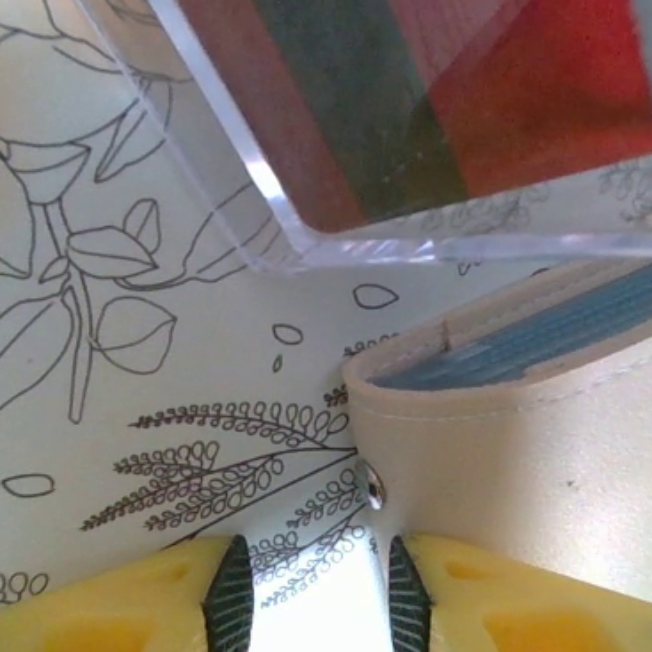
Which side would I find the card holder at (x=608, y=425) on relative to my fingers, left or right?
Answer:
right
